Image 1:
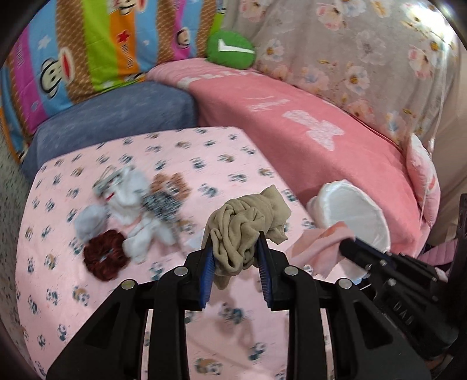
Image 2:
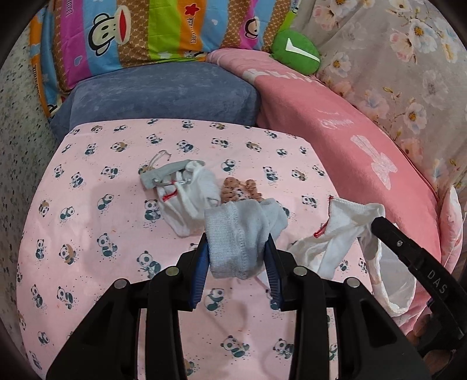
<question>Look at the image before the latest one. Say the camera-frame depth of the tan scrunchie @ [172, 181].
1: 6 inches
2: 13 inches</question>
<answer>2</answer>
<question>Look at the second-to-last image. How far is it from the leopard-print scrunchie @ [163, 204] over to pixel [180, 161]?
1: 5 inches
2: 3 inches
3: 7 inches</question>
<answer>3</answer>
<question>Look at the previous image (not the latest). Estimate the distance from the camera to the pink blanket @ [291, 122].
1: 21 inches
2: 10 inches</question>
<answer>1</answer>
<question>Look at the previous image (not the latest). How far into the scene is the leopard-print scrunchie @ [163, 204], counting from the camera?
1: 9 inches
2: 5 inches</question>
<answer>1</answer>
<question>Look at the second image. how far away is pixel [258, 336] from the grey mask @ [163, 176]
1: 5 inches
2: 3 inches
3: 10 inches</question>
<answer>3</answer>
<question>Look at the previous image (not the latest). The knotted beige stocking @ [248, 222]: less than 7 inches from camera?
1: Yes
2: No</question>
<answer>1</answer>
